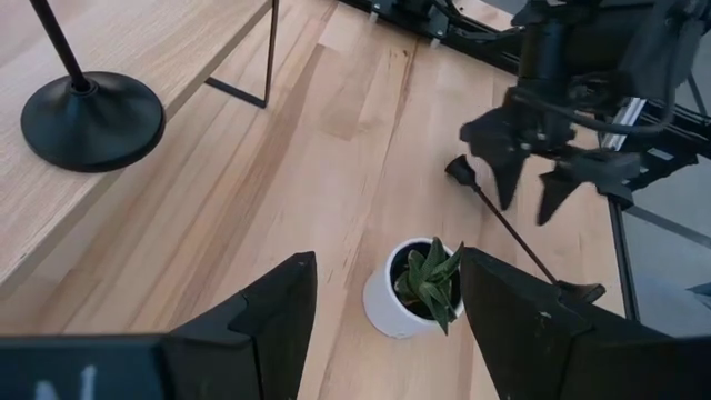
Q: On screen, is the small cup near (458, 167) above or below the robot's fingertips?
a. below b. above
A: b.
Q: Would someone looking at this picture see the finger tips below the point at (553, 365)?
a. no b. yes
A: a.
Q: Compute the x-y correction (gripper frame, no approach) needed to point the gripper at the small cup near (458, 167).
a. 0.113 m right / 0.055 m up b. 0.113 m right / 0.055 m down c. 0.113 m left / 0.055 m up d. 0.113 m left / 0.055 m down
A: b.
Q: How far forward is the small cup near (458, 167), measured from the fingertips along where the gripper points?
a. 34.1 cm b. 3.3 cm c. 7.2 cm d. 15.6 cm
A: a.
